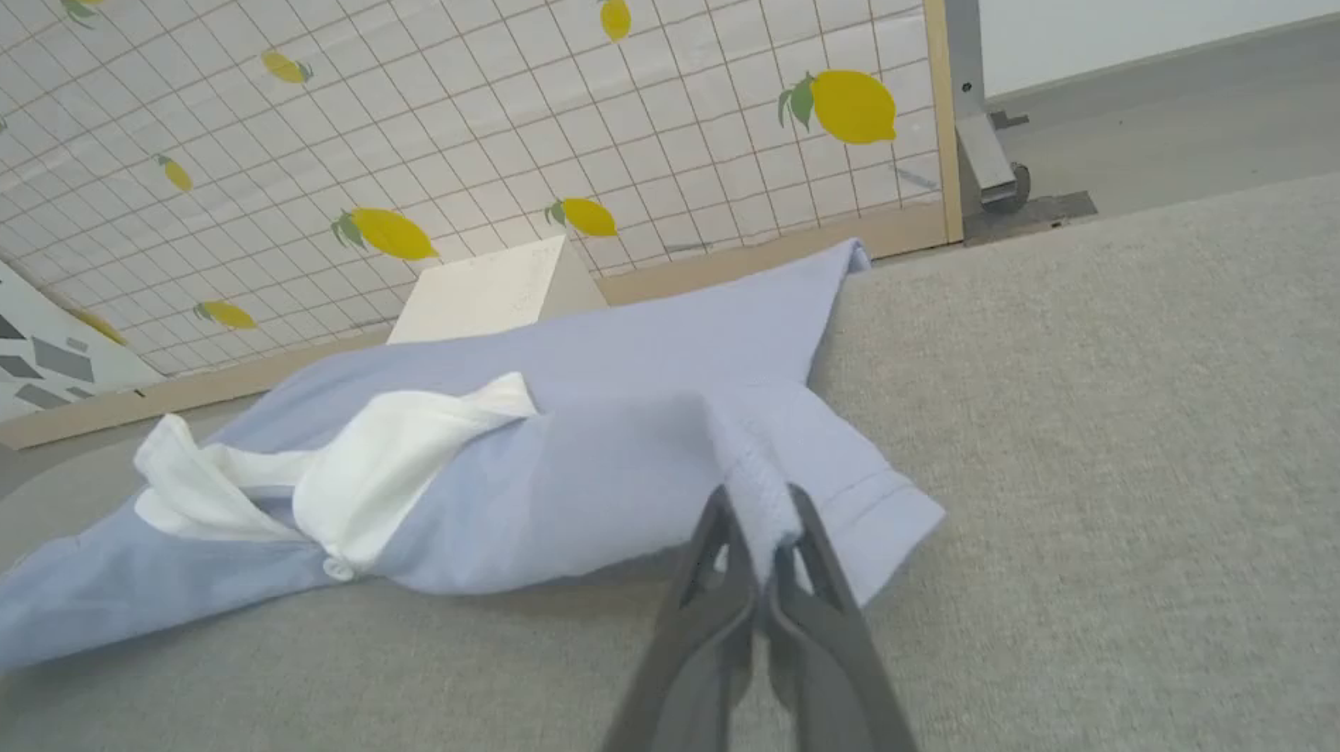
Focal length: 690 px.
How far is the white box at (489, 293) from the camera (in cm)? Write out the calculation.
Physical size ≈ 22.8 cm
Edges: (399, 315), (589, 269)
Size in the image = √((589 − 399)² + (315 − 269)²) = 195 px
Distance = focal length × physical size / size in the image = 690 × 22.8 / 195 = 80.7 cm
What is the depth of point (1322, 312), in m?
0.233
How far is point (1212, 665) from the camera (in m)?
0.177
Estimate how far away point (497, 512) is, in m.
0.231
